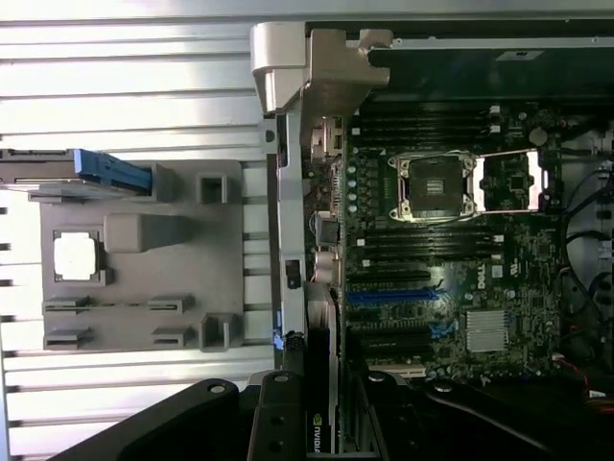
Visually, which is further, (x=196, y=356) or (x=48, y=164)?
(x=196, y=356)

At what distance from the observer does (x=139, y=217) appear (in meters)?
0.275

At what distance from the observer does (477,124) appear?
0.402m

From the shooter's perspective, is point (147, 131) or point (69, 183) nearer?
point (69, 183)

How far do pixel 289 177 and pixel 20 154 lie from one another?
18.8 cm

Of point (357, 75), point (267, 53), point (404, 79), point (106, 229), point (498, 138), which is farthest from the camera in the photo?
point (498, 138)

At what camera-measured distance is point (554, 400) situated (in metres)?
0.365

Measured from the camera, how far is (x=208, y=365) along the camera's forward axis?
16.76 inches

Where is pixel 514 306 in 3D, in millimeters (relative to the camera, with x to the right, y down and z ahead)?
(231, 80, 415)

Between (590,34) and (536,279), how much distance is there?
25.1cm

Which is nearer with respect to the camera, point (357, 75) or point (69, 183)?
point (357, 75)

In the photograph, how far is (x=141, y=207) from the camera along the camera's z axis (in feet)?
1.345

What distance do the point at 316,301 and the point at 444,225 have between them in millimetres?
299

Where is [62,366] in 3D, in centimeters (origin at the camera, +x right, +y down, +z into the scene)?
(-27.5, 14.9, 42.2)

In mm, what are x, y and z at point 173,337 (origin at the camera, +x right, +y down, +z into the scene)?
(-139, 108, 394)

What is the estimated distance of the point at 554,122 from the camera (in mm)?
409

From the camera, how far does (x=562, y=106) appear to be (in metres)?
0.413

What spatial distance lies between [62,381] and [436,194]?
1.526 feet

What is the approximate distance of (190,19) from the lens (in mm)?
411

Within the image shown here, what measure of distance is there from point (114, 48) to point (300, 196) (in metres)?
0.315

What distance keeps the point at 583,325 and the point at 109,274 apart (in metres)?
0.521

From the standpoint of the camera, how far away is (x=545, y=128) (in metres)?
0.409

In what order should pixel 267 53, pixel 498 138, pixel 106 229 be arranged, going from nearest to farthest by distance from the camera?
1. pixel 267 53
2. pixel 106 229
3. pixel 498 138
